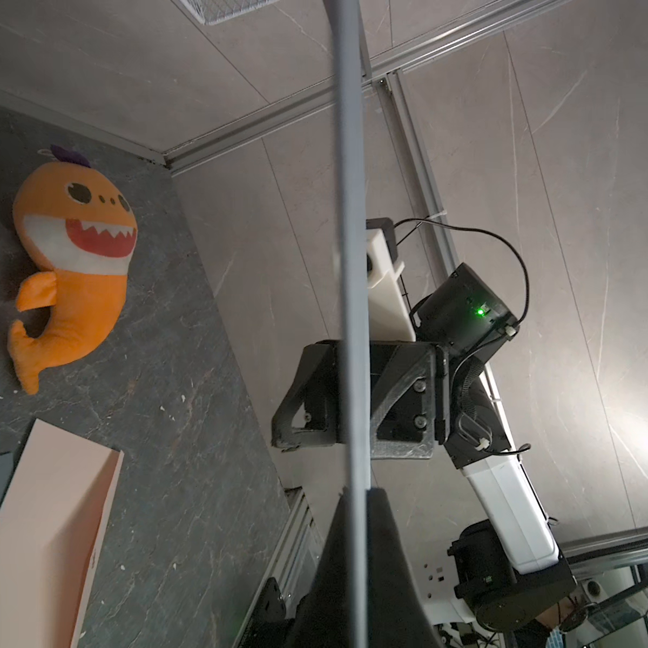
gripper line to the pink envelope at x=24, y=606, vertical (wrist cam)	256 mm down
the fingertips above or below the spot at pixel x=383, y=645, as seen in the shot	above
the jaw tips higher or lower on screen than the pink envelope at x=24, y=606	higher
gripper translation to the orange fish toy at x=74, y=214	297 mm to the left, 2 mm up, 312 mm forward
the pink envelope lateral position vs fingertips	283 mm to the left
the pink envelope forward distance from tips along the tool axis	103 mm
